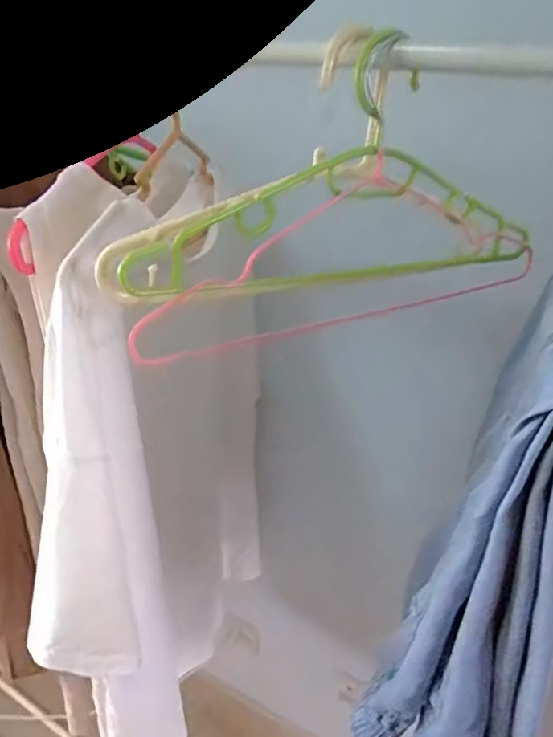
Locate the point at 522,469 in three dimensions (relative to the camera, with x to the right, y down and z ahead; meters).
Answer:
(0.134, 0.055, 0.303)

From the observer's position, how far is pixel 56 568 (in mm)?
431

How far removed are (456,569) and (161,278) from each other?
0.921 feet

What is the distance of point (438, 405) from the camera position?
0.680m

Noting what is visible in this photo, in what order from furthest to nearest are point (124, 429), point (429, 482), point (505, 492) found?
1. point (429, 482)
2. point (124, 429)
3. point (505, 492)

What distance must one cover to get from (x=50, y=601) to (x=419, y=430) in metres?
0.458

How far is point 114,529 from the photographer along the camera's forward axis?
1.468 ft

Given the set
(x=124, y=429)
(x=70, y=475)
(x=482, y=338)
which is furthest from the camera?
(x=482, y=338)

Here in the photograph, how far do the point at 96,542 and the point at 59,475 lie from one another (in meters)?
0.064

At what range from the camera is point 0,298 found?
50.7 centimetres

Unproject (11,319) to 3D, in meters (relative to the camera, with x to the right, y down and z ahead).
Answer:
(-0.249, -0.046, 0.521)

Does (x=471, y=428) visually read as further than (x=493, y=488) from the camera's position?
Yes

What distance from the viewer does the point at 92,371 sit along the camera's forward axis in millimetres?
413

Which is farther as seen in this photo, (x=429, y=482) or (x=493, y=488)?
(x=429, y=482)

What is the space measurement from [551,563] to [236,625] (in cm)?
98.9

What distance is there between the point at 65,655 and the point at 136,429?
0.634 ft

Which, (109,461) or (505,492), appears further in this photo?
(109,461)

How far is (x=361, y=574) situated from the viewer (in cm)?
77.1

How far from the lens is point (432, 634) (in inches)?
15.63

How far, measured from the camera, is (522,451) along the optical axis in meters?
0.297

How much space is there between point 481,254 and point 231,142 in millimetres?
402

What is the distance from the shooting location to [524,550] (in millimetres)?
328

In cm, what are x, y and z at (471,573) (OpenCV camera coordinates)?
(12.4, 13.0, 35.1)
